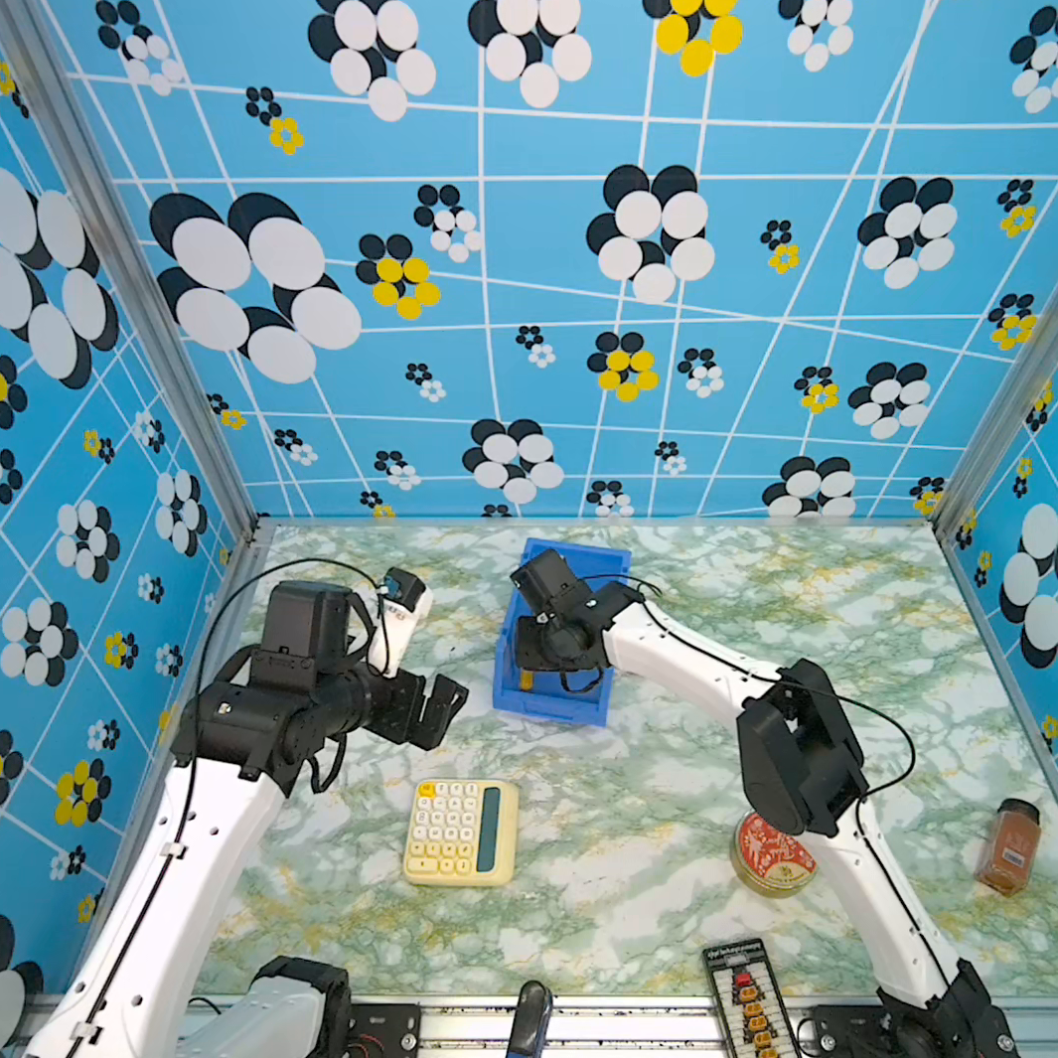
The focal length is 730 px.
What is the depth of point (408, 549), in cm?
119.1
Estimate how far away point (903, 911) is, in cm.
63.5
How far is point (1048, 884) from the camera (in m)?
0.85
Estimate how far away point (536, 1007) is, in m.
0.72
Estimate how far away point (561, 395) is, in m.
1.08
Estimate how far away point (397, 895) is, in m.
0.85
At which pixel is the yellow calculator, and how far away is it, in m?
(466, 832), 0.873 m
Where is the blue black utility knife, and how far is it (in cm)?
(536, 1000), 73.2 cm
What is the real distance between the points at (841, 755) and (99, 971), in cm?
55.0
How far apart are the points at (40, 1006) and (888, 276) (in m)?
1.31
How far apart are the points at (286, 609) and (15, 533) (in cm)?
40.3
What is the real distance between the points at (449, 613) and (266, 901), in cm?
45.3
